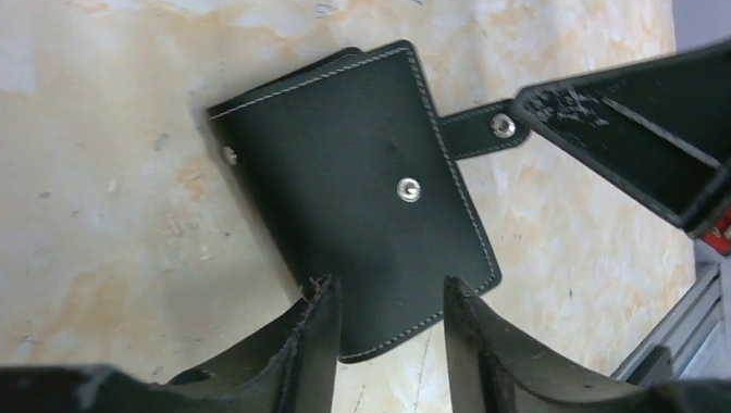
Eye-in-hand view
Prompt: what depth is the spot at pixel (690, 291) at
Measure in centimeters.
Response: 48.8

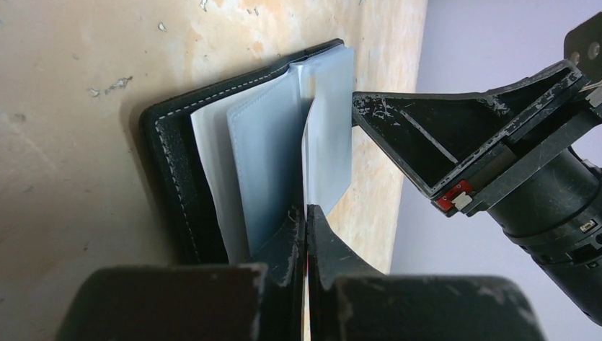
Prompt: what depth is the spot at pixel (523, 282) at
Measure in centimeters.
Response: 55.1

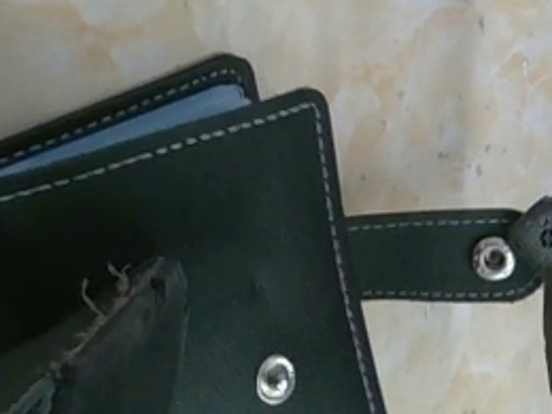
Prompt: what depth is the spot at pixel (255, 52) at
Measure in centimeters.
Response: 19.5

